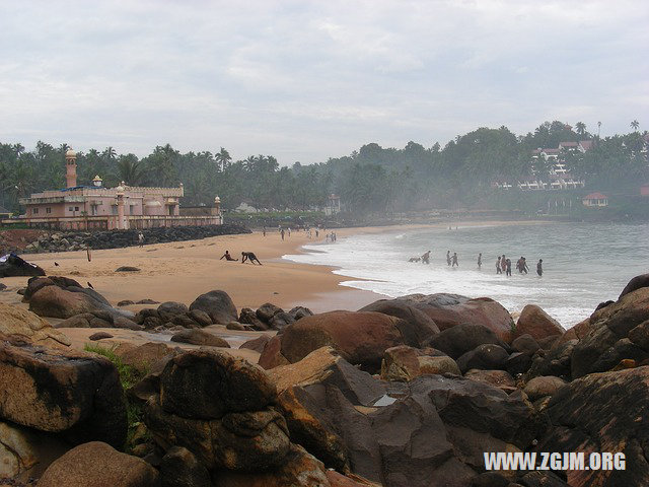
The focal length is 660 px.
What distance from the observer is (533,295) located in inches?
993

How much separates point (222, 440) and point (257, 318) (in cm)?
1011

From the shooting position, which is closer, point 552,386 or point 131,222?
point 552,386

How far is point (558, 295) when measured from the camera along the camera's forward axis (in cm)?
2525

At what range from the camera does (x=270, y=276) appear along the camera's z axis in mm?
29266

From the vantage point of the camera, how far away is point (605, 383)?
6047 millimetres

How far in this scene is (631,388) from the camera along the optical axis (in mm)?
5703

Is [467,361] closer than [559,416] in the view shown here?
No

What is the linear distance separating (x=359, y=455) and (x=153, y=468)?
1742mm

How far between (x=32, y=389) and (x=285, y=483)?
2.08 m

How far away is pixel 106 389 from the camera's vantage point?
5418 millimetres

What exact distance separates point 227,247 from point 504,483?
49.0 metres

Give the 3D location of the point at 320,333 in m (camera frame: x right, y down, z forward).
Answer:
(-0.05, 1.18, 8.64)

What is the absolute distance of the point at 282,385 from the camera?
642cm

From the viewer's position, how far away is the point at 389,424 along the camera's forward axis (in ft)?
20.0

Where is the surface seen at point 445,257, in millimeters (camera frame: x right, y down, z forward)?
(9348, 1056, 50875)

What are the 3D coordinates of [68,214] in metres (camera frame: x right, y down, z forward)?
(-24.55, -2.77, 63.22)

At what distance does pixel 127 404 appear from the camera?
5.92 meters

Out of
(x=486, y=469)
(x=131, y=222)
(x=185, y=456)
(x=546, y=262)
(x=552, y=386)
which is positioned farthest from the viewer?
(x=131, y=222)

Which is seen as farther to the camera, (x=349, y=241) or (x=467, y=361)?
(x=349, y=241)

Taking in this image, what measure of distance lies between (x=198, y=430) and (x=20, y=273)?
21.3 metres

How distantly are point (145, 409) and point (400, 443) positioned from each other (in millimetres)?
2222

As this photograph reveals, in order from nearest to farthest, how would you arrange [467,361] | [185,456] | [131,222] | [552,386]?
[185,456], [552,386], [467,361], [131,222]
